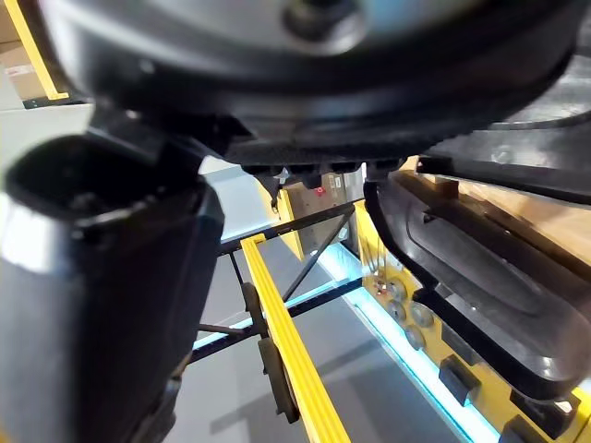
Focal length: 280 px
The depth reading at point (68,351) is 4.9 centimeters.
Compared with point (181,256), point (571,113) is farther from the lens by 9.5 centimeters.
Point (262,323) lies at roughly 90.2 centimeters from the camera.
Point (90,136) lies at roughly 5.7 centimeters from the camera.
